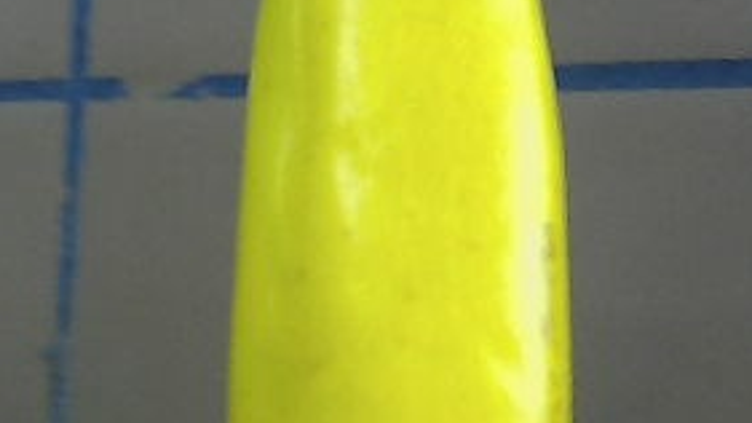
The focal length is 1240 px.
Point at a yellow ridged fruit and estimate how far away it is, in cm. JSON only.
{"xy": [400, 322], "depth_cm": 11.8}
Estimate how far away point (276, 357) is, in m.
0.123
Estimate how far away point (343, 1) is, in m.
0.129
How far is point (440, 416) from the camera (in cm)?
11.6
